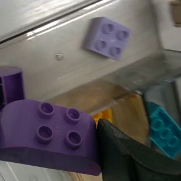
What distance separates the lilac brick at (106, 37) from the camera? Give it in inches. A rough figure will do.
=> It's about 8 inches away.
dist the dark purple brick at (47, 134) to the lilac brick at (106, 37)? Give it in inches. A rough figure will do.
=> It comes to 5 inches.
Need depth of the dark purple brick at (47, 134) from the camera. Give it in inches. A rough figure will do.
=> It's about 5 inches away.
